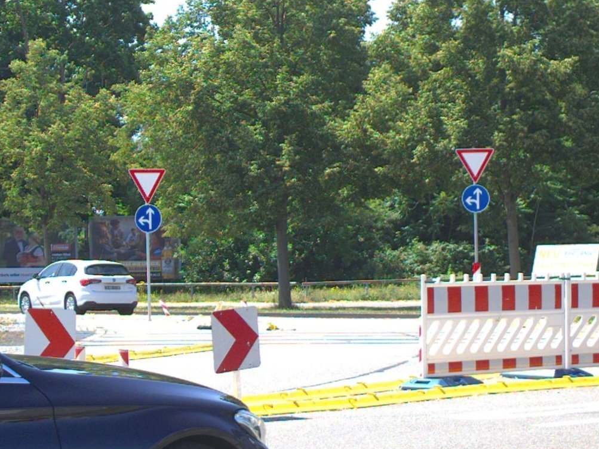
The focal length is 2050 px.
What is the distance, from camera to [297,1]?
62.0 metres

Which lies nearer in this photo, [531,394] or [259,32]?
[531,394]

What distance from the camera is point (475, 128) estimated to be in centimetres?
5479

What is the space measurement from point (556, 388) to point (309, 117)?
41007 mm

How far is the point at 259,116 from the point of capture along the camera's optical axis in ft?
198

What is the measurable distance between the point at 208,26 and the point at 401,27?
26.9 feet

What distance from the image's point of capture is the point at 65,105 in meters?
67.9

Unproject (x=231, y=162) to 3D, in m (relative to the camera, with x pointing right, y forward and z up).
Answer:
(-2.04, 61.23, 1.83)

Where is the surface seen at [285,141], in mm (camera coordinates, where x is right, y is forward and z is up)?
(-425, 59774, 2391)

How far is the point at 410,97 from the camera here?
185ft

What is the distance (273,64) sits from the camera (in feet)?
200

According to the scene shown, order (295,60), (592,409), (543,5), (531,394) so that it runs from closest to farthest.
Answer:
(592,409) < (531,394) < (543,5) < (295,60)

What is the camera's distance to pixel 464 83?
2272 inches

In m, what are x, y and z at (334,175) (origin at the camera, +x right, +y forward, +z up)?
(1.03, 59.95, 1.43)

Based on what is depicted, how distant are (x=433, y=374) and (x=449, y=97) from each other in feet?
118

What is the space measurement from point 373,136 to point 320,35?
1017 cm

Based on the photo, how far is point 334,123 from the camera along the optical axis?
59984mm

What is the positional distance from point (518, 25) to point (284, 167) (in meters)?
8.38

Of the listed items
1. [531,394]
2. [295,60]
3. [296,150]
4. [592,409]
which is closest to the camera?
[592,409]

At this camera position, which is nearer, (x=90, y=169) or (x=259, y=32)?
(x=259, y=32)

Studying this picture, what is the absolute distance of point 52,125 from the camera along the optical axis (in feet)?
220

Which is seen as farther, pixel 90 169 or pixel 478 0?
pixel 90 169

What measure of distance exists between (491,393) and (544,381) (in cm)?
81
